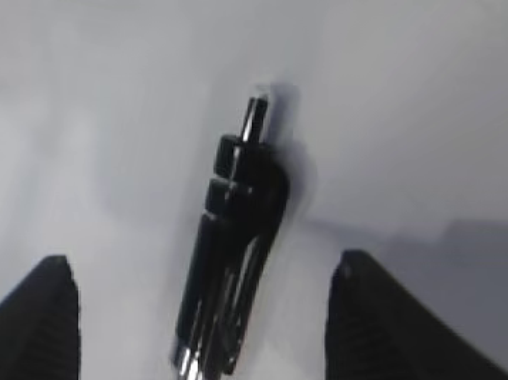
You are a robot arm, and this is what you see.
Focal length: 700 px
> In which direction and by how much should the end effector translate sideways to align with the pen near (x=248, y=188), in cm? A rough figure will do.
Approximately 1 cm to the right.
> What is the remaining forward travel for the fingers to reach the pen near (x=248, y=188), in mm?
The pen near (x=248, y=188) is 20 mm ahead.
